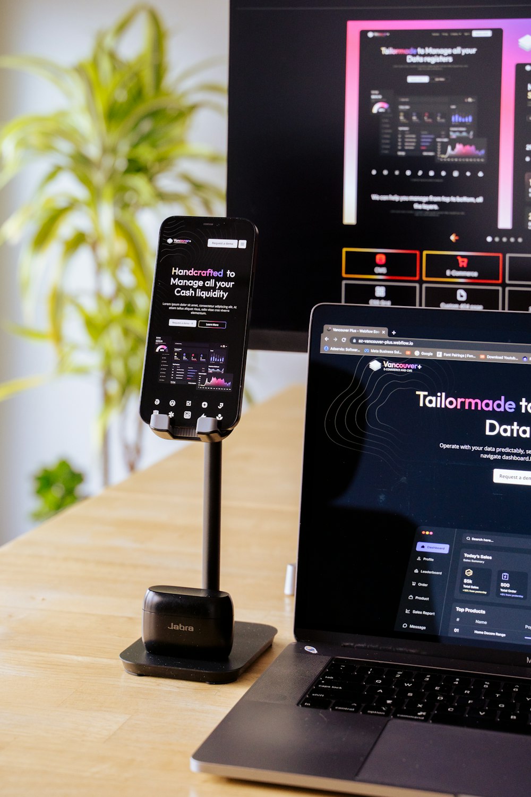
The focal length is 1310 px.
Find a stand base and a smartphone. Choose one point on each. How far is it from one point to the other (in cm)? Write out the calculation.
Stand base: pixel (202, 668), depth ≈ 87.6 cm
Smartphone: pixel (198, 323), depth ≈ 90.3 cm
Gap across the image ≈ 23.1 cm
Depth gap = 90.3 - 87.6 = 2.7 cm
Straight-line distance = √(gap across the image² + depth gap²) = √(23.1² + 2.7²) = 23.3 cm
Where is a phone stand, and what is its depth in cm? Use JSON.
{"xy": [211, 578], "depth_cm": 91.2}
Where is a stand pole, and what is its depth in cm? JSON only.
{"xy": [212, 516], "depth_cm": 91.1}
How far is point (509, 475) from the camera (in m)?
0.895
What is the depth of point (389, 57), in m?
1.004
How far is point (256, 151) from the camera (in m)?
1.041
